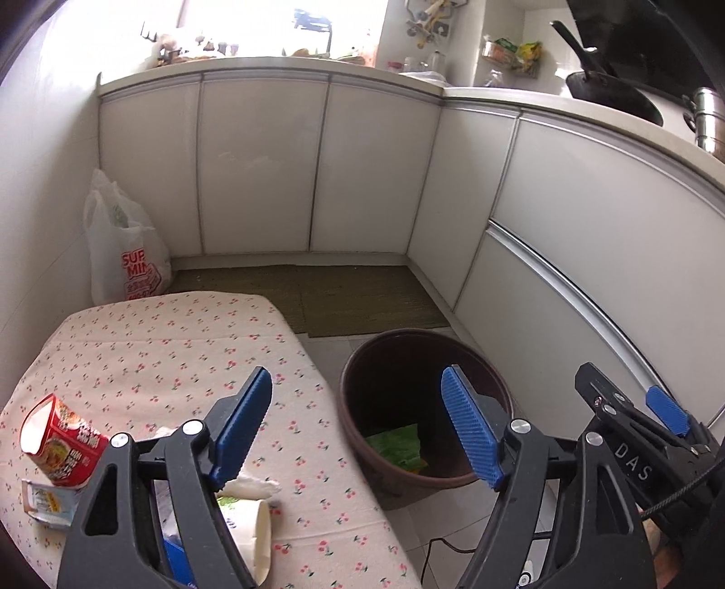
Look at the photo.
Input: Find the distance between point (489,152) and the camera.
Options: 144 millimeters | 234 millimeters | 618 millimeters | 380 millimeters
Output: 618 millimeters
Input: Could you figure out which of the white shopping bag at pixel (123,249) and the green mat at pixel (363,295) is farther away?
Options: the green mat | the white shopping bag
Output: the green mat
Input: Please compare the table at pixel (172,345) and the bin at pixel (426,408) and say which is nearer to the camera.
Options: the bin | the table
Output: the table
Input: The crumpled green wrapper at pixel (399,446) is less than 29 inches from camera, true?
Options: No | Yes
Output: Yes
